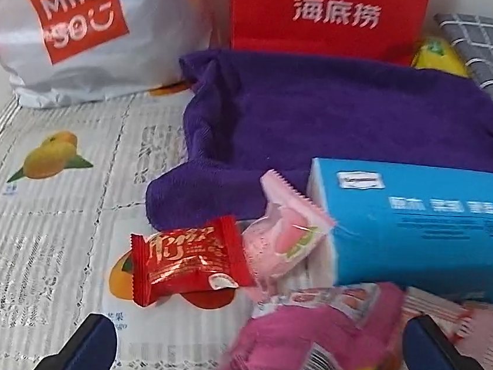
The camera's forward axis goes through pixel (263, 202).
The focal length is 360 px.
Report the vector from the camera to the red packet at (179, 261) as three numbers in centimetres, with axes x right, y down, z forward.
(-4.5, 2.5, 20.2)
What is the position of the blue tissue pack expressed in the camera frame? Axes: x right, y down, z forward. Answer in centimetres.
(10.7, 0.9, 18.5)
